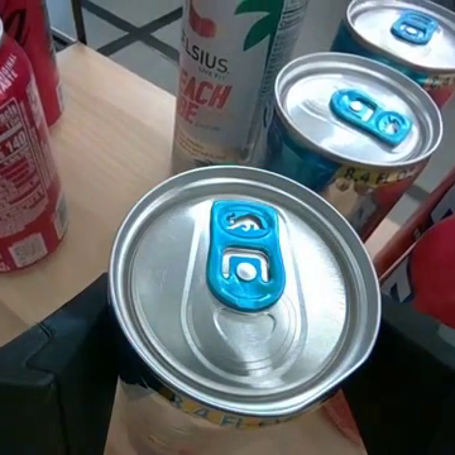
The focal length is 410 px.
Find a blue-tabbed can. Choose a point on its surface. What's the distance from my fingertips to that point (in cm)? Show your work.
Where the fingertips would meet: at (234, 293), depth ≈ 10.9 cm
Blue-tabbed can: at (244, 291), depth ≈ 7.4 cm
Ahead = object depth − fingertip depth = 7.4 − 10.9 = -3.5 cm
Right of the fingertips ≈ -0.2 cm
Down from the fingertips ≈ -0.6 cm
Distance = √(ahead² + right² + down²) = √((-3.5)² + (-0.2)² + (-0.6)²) = 3.6 cm
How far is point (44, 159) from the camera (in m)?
0.186
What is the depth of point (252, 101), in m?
0.205
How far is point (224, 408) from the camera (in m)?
0.063
